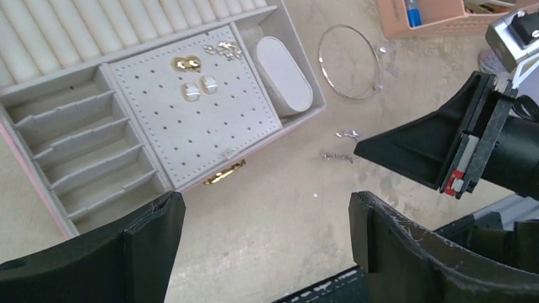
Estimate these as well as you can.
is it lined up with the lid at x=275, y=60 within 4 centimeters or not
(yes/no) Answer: no
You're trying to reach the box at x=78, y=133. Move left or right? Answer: left
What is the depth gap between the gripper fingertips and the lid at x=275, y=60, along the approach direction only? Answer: 17.3 centimeters
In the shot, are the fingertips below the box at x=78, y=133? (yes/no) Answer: yes
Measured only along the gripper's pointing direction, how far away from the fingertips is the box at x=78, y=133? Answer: 7.2 centimeters
